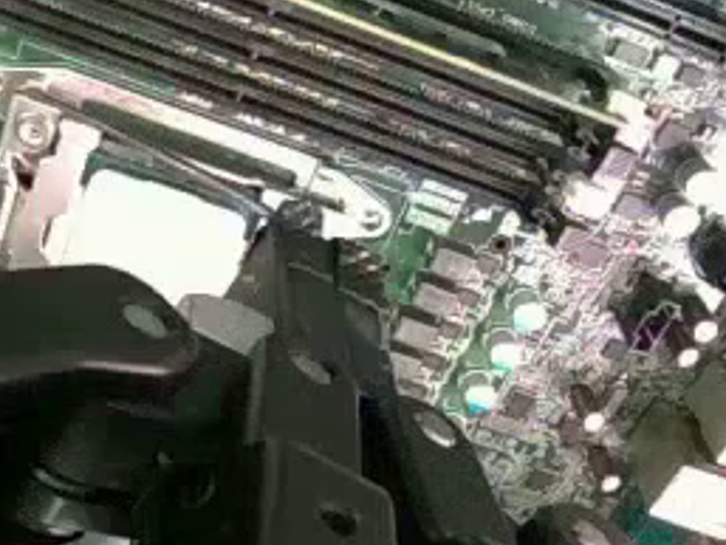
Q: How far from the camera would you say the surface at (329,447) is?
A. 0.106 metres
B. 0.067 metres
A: A
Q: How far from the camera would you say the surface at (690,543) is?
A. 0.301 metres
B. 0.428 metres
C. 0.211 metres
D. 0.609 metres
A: A
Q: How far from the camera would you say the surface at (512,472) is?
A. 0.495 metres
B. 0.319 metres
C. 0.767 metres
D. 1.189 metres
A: B
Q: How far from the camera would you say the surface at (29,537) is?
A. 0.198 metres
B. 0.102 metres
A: B
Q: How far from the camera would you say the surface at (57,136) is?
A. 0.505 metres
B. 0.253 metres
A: B
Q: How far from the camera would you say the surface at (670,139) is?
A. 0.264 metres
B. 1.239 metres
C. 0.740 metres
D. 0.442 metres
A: A
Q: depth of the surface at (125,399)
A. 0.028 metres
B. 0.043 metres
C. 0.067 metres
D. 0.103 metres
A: D
